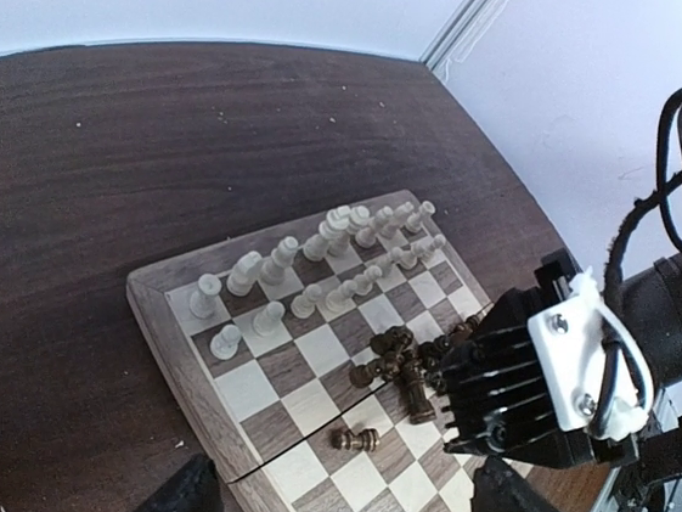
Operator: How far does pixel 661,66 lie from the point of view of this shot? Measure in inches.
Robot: I'd estimate 17.7 in.
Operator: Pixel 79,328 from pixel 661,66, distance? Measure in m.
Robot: About 0.773 m, straight-line.
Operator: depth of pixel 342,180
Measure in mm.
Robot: The depth is 414 mm.
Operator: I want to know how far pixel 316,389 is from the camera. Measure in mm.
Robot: Somewhere near 254 mm.
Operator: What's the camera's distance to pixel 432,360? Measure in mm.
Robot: That's 290 mm.
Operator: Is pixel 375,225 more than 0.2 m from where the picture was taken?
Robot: yes
